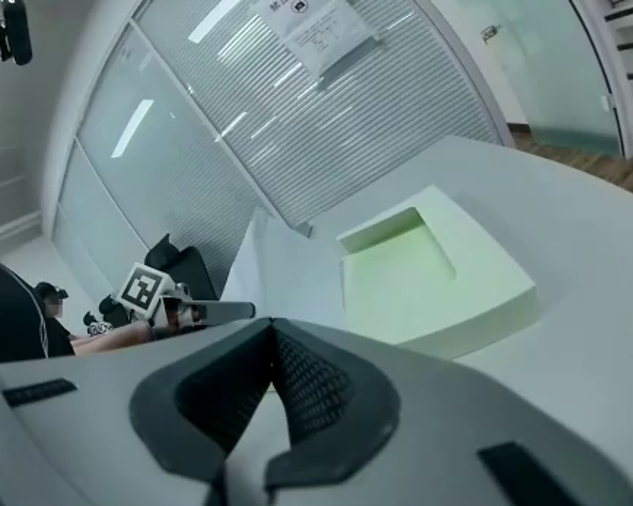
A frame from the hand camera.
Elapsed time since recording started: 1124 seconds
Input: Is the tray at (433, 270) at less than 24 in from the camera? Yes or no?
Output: Yes.
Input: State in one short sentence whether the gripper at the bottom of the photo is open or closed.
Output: The gripper is closed, with its fingertips touching.
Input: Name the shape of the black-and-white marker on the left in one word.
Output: Square
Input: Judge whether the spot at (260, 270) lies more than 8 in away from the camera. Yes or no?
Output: Yes.
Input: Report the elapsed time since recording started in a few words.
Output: 1124 seconds
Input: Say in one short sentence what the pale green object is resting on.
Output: The pale green object is on a white table.
